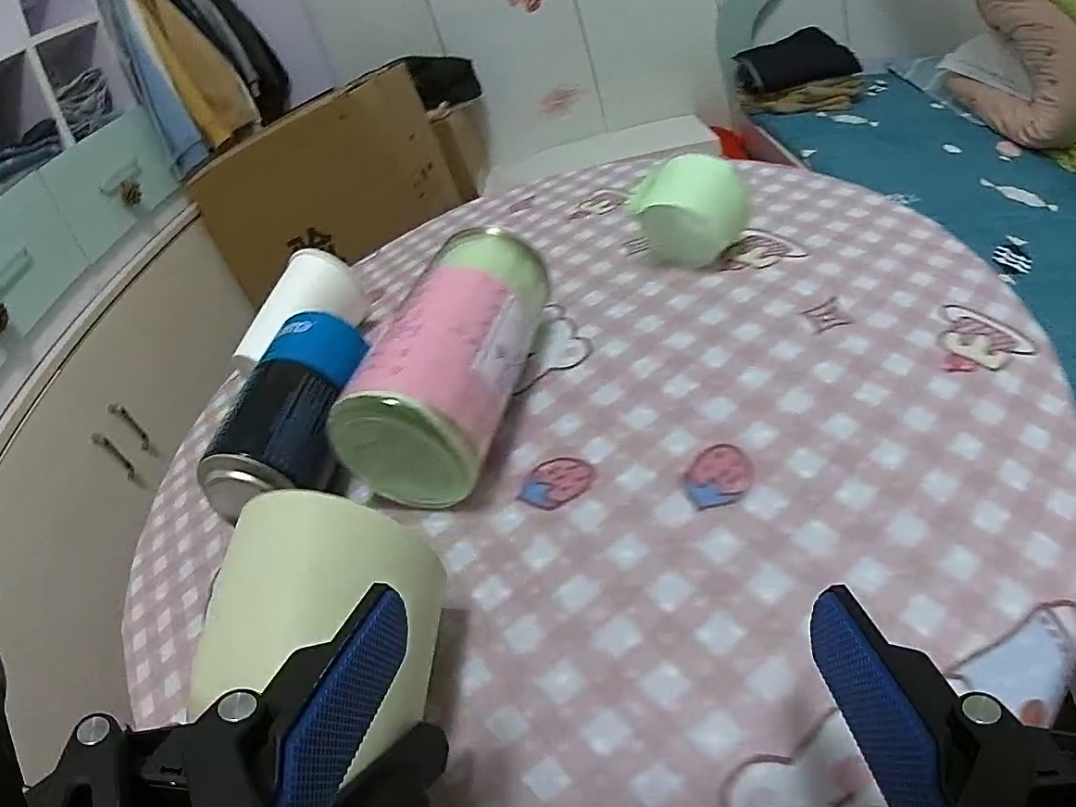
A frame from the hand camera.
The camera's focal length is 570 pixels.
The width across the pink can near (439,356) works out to 6 centimeters.
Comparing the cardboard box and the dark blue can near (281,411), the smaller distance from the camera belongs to the dark blue can.
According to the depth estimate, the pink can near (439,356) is 22 centimeters from the camera.
